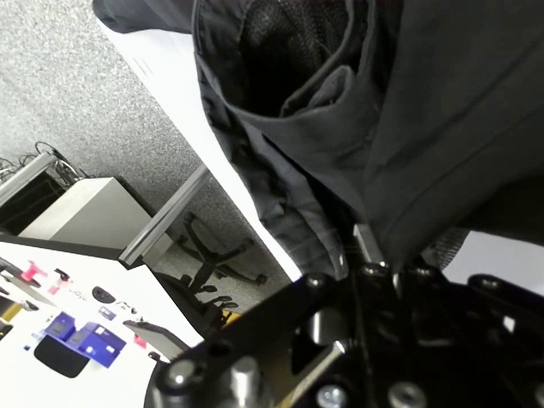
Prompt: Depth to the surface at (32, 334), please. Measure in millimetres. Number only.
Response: 2369

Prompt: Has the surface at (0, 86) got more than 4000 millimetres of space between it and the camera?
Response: no

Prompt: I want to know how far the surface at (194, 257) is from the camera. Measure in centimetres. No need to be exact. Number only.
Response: 244

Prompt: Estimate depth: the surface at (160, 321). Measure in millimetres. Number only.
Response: 1149

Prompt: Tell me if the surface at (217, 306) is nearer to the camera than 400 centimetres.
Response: yes

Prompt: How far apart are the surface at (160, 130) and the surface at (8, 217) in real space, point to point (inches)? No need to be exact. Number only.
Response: 52

